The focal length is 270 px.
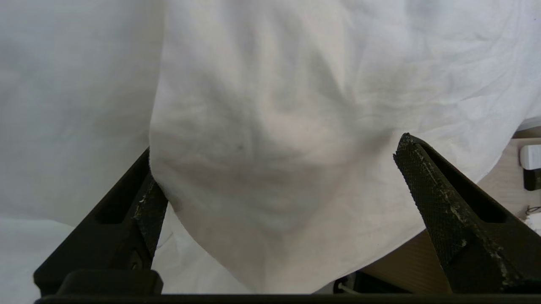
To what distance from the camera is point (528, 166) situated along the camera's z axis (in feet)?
1.81

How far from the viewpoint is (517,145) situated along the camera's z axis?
1.816 ft
